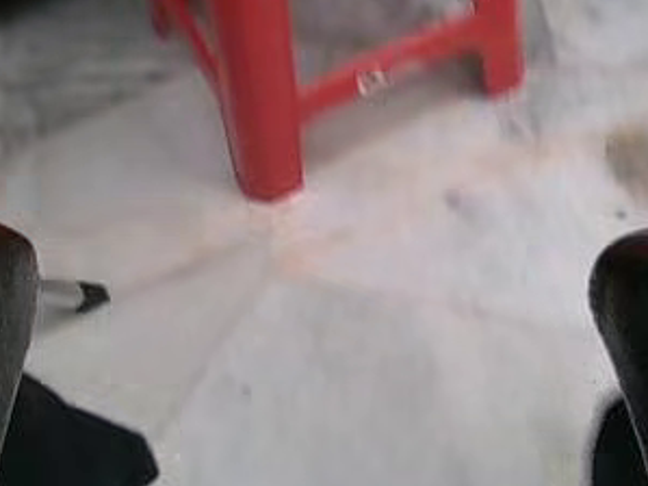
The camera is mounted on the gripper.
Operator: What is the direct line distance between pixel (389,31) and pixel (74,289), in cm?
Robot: Around 46.1 centimeters
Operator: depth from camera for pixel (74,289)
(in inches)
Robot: Around 33.2 inches
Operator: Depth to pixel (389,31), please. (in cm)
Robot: Around 101.6 centimeters
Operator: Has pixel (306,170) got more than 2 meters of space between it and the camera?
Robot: No
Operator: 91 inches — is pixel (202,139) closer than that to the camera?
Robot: Yes
